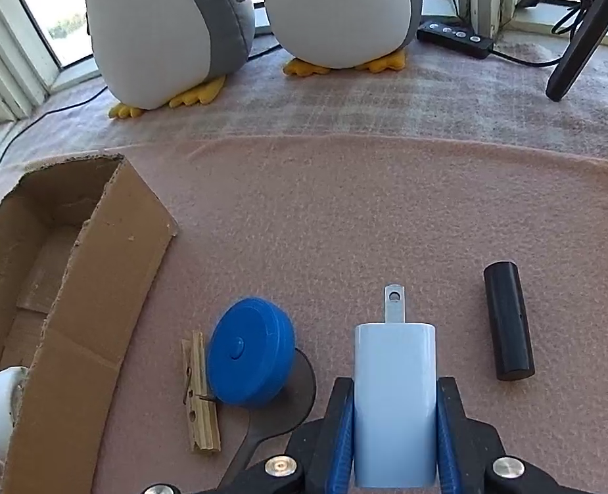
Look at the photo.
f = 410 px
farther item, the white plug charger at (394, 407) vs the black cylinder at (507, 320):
black cylinder
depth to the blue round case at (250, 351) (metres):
0.169
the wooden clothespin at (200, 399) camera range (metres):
0.176
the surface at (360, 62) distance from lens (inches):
11.8
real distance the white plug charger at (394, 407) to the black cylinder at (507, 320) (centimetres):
8.1
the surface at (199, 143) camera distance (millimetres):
311
